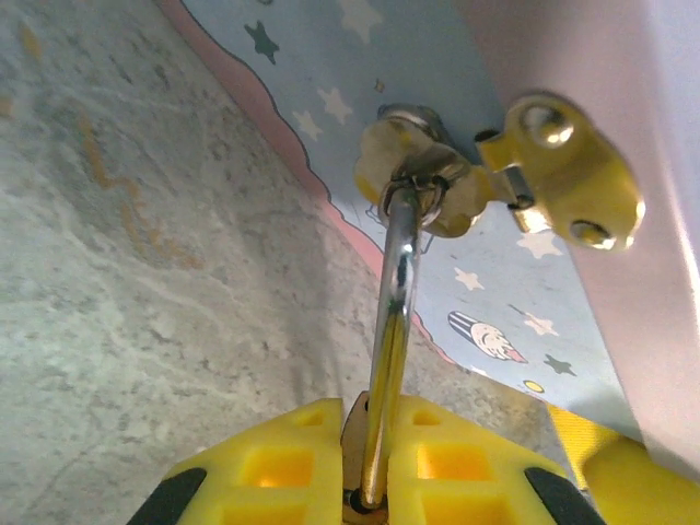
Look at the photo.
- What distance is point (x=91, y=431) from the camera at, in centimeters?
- About 8.0 centimeters
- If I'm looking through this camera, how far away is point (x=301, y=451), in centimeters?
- About 6.9 centimeters
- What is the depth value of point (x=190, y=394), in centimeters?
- About 9.1 centimeters
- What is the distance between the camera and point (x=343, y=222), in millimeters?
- About 102 millimeters
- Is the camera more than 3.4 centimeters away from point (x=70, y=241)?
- Yes
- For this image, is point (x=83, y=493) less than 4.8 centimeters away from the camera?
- No
